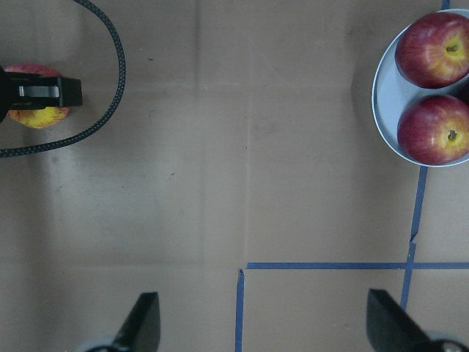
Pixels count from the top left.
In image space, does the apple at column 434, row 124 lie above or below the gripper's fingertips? above
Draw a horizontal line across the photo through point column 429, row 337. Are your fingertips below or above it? above
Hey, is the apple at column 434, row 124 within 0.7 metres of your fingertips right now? yep
